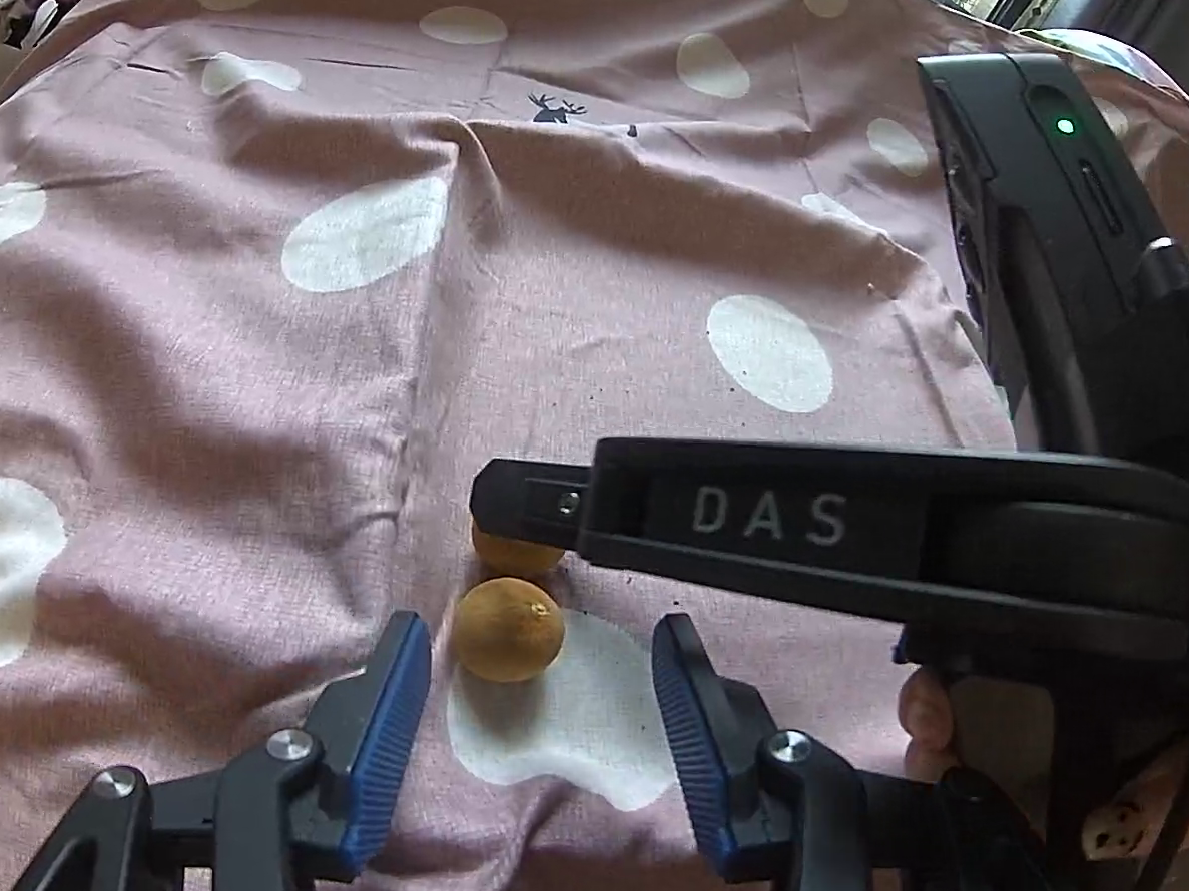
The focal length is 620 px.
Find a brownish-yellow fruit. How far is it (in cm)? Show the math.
Pixel: (507, 622)
Endpoints: (454, 629), (563, 629)
Apparent size = 563 - 454 = 109 px
Physical size ~ 2.6 cm
Depth = focal length * physical size / apparent size = 620 * 2.6 / 109 = 14.8 cm
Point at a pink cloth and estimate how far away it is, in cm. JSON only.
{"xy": [468, 142], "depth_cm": 22.9}
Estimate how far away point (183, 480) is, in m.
0.146
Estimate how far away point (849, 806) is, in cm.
6.5
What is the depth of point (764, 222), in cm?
27.8
